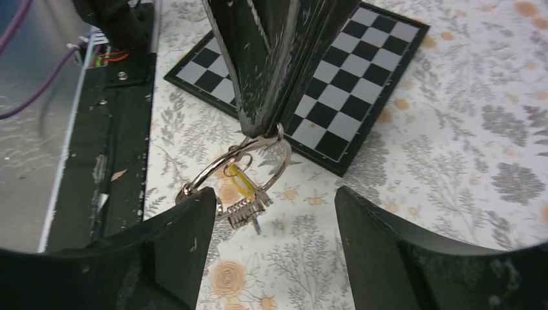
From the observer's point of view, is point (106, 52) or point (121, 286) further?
point (106, 52)

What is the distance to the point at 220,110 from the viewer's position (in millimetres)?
433

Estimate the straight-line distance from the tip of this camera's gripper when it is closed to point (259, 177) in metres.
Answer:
0.235

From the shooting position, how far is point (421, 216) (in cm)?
35.1

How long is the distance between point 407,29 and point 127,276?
1.729ft

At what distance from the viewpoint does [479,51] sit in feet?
1.503

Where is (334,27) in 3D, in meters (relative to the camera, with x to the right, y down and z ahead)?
(0.025, -0.056, 0.119)

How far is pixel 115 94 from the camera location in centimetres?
45.5

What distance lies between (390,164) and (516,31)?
35.0 cm

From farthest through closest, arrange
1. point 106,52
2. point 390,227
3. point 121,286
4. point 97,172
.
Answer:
point 106,52
point 97,172
point 390,227
point 121,286

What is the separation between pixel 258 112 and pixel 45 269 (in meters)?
0.088

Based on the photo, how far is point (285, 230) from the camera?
352mm

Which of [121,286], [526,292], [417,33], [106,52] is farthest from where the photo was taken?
[106,52]

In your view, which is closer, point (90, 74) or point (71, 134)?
point (71, 134)

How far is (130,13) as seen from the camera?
447mm

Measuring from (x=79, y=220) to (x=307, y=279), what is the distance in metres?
0.307

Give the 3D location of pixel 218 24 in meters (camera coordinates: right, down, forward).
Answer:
(-0.027, -0.061, 0.128)

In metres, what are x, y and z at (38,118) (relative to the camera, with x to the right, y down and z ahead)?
(-0.383, -0.064, 0.444)

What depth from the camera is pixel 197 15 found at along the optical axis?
52.8 centimetres

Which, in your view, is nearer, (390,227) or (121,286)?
(121,286)

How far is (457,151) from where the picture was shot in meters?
0.385

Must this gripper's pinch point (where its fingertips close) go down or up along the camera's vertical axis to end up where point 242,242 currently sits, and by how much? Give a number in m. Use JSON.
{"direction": "down", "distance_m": 0.087}

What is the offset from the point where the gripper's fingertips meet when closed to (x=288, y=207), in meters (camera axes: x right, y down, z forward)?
(0.016, 0.046, 0.215)

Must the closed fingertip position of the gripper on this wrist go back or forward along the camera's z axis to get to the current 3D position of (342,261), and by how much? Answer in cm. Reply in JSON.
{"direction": "forward", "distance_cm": 18.4}

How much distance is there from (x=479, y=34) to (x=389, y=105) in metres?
0.227

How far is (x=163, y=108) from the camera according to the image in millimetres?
441

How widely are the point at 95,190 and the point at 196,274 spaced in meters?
0.346
